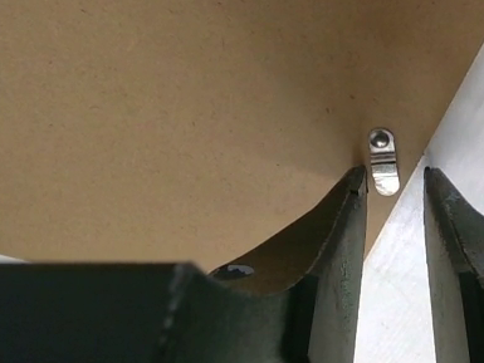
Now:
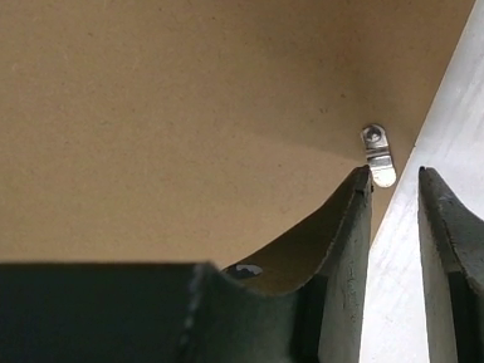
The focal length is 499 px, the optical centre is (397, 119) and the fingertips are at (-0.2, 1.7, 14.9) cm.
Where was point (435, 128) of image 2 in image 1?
[449, 133]
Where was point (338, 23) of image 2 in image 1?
[354, 18]
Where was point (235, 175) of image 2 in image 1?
[230, 172]
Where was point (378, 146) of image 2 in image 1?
[384, 151]
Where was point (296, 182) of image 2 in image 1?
[294, 184]
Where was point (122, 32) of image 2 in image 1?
[119, 11]
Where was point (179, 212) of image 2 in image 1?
[167, 207]
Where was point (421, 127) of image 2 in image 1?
[433, 134]
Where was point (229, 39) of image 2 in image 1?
[234, 27]
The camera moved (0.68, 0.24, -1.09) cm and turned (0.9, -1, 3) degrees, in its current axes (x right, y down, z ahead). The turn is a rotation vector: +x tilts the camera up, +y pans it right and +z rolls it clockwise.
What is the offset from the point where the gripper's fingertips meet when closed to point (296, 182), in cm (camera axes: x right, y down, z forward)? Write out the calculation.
Match in image 1: (294, 184)
Lens distortion: small, but the parallax is too slight for a reliable depth
Depth by eye ≈ 16.7 cm
Right of the camera = (x - centre x) × depth / focal length = (296 - 397) × 16.7 / 499 = -3.4 cm
Down from the camera = (y - centre y) × depth / focal length = (182 - 119) × 16.7 / 499 = 2.1 cm
Offset = (right, down, depth) - fingertips = (-3.4, 2.1, 16.7) - (-0.2, 1.7, 14.9) = (-3.2, 0.4, 1.8) cm
Between the fingers? maybe
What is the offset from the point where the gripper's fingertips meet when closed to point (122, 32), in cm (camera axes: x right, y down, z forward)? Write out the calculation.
Match in image 1: (119, 11)
Lens distortion: small
Corrected for the turn = (119, 11) rotated by (-0.9, 1, -3) degrees = (126, 34)
Disparity in x = 126 - 122 = 4 px, too small to triangulate
Depth by eye ≈ 13.9 cm
Right of the camera = (x - centre x) × depth / focal length = (122 - 397) × 13.9 / 499 = -7.7 cm
Down from the camera = (y - centre y) × depth / focal length = (32 - 119) × 13.9 / 499 = -2.4 cm
Offset = (right, down, depth) - fingertips = (-7.7, -2.4, 13.9) - (-0.2, 1.7, 14.9) = (-7.5, -4.1, -1.0) cm
Between the fingers? no
